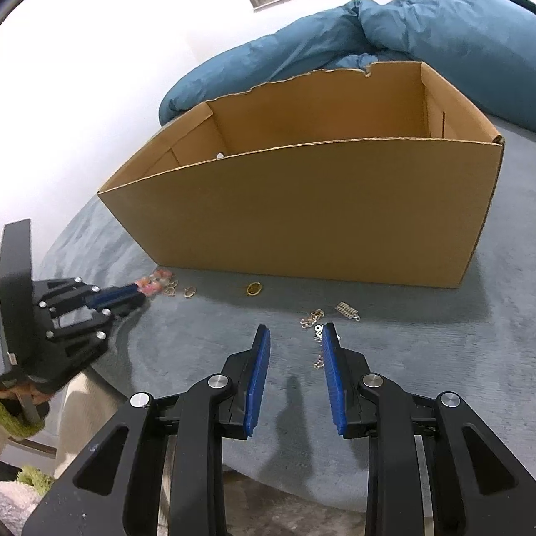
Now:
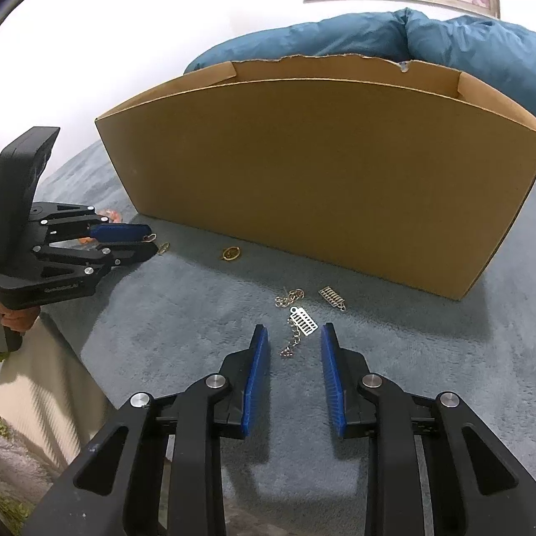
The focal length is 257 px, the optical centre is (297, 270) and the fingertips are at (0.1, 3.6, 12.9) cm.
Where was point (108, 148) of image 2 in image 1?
[116, 214]
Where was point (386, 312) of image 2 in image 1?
[393, 314]
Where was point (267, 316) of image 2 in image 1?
[296, 338]
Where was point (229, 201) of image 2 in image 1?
[240, 248]
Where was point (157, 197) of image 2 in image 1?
[173, 250]
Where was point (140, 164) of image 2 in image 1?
[150, 226]
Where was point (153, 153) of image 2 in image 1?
[162, 218]
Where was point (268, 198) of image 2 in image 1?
[273, 241]
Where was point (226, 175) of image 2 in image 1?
[232, 229]
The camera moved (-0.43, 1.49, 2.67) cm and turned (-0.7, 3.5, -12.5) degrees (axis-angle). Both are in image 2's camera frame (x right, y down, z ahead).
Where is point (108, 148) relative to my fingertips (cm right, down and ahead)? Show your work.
Same point in image 1: (116, 214)
Lens distortion: too large to triangulate
Depth ≈ 15.9 cm
Right of the camera ≈ -16.4 cm
Down from the camera ≈ -10.7 cm
From the fingertips = (right, down, depth) − fingertips = (-16.4, -10.7, 15.9) − (0.1, 3.6, 12.9) = (-16.5, -14.3, 3.0) cm
Would the fingertips close on that exact spot? no
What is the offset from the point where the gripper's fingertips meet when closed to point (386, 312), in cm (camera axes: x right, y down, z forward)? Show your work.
Same point in image 1: (393, 314)
Lens distortion: small
Without the rotation = (393, 314) rotated by (0.7, -3.5, 12.5) degrees = (364, 328)
Disparity in x = 364 − 386 = -22 px
Pixels from centre = 364 − 297 = 67 px
Depth = (focal length × move right − pixels from centre × move ahead) ÷ disparity = (257 × (-0.43) − 67 × 2.67) ÷ (-22) = (-110.51 − 178.89) ÷ (-22) = -289.4 ÷ (-22) = 13.2 cm
Right of the camera ≈ 4.9 cm
Down from the camera ≈ 2.3 cm
From the fingertips = (right, down, depth) − fingertips = (4.9, 2.3, 13.2) − (0.1, 3.6, 12.9) = (4.8, -1.3, 0.3) cm
Would the fingertips close on that exact spot? maybe
